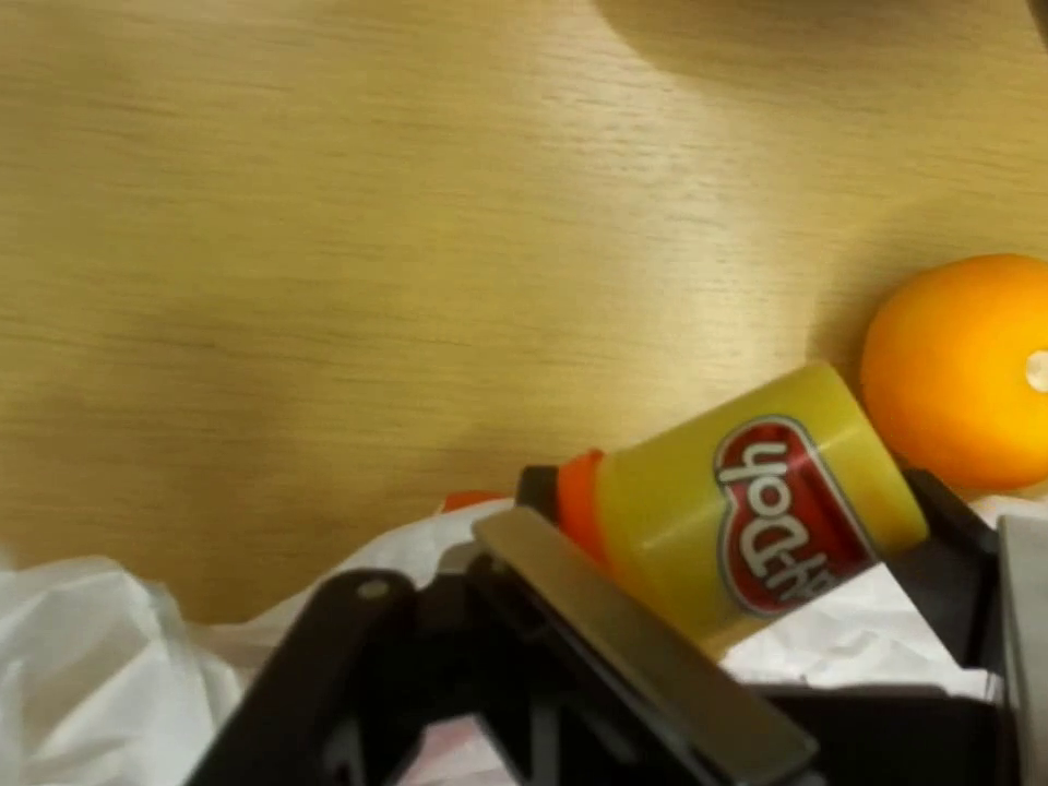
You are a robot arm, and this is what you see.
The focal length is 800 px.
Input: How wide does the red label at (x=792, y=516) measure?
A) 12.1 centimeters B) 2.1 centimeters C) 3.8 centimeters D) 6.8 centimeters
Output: B)
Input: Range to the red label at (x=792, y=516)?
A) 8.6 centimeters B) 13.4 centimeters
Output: B)
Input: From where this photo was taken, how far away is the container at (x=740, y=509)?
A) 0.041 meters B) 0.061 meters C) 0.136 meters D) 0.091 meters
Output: C)
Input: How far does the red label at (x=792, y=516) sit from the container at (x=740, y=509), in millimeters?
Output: 8 millimeters
